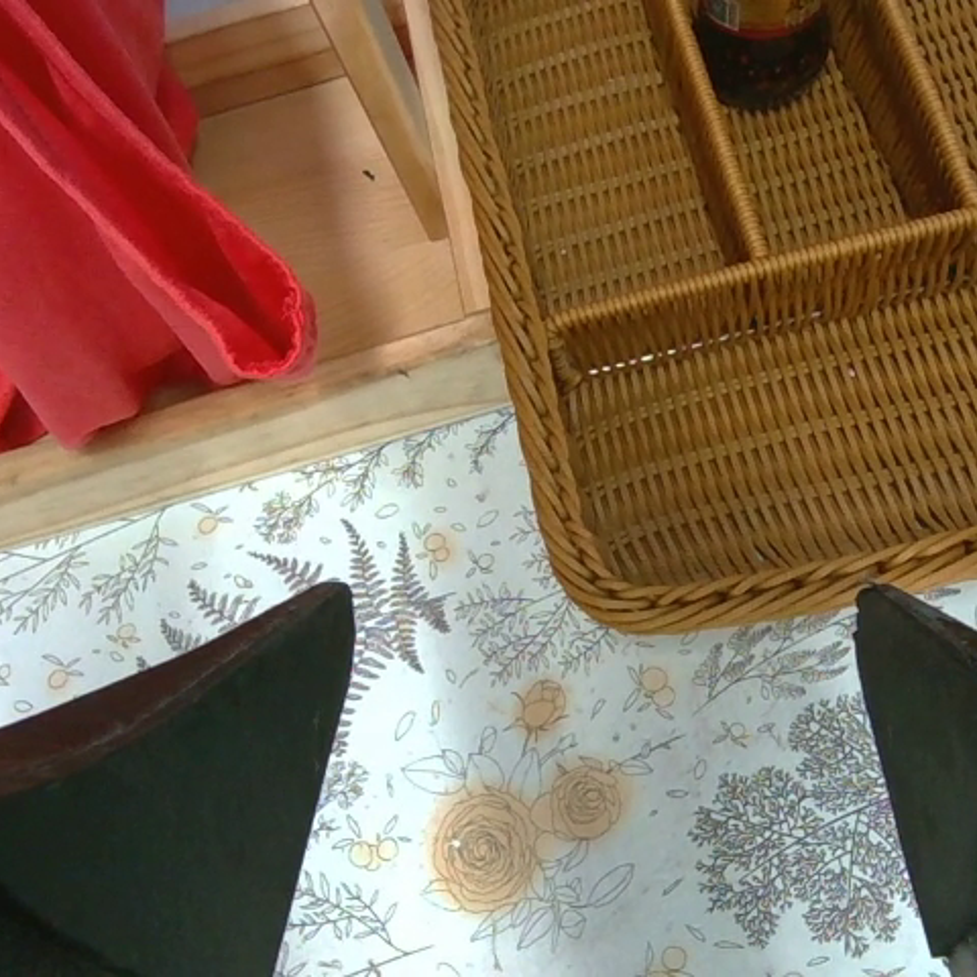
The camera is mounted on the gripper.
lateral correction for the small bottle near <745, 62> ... right
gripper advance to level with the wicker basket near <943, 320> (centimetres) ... 21
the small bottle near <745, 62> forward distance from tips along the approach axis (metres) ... 0.32
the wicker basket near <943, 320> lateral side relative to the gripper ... right
